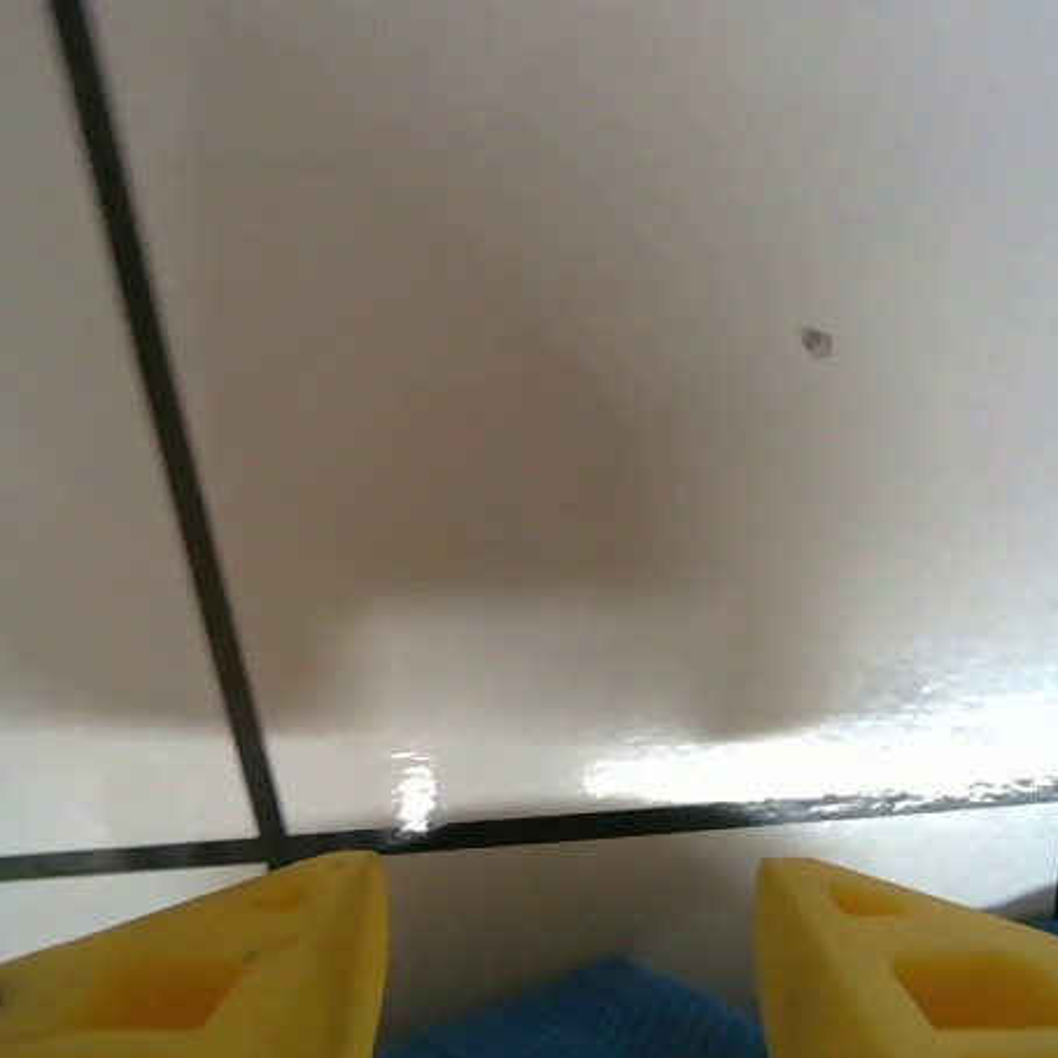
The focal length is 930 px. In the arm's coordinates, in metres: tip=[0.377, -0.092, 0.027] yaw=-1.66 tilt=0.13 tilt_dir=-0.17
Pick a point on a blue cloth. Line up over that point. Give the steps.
Blue cloth: pixel (614, 1042)
Going straight down, the gripper lands at: (565, 795)
Offset right in the image ~ 0.006 m
Offset up in the image ~ -0.027 m
Image right, in the arm's axes = (cos(yaw), sin(yaw)) = (cos(-1.66), sin(-1.66)) = (-0.089, -0.996)
Image up, in the arm's axes = (-sin(yaw), cos(yaw)) = (0.996, -0.089)
Move = offset right * image right + offset up * image up = 0.006 * (-0.089, -0.996) + (-0.027) * (0.996, -0.089) = (-0.027, -0.004) m
New position = tip + move = (0.377, -0.092) + (-0.027, -0.004) = (0.350, -0.096) m
Length of the move = sqrt((-0.027)**2 + (-0.004)**2) = 0.027 m
Lined up to begin with (within 0.02 m)? 0.027 >= 0.02, so no
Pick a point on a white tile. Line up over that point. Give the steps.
White tile: pixel (17, 697)
Going straight down, the gripper lands at: (565, 795)
Offset right in the image ~ -0.064 m
Offset up in the image ~ 0.013 m
Image right, in the arm's axes = (cos(yaw), sin(yaw)) = (cos(-1.66), sin(-1.66)) = (-0.089, -0.996)
Image up, in the arm's axes = (-sin(yaw), cos(yaw)) = (0.996, -0.089)
Move = offset right * image right + offset up * image up = -0.064 * (-0.089, -0.996) + 0.013 * (0.996, -0.089) = (0.019, 0.063) m
New position = tip + move = (0.377, -0.092) + (0.019, 0.063) = (0.396, -0.029) m
Length of the move = sqrt(0.019**2 + 0.063**2) = 0.066 m
Lined up to begin with (within 0.02 m)? 0.066 >= 0.02, so no
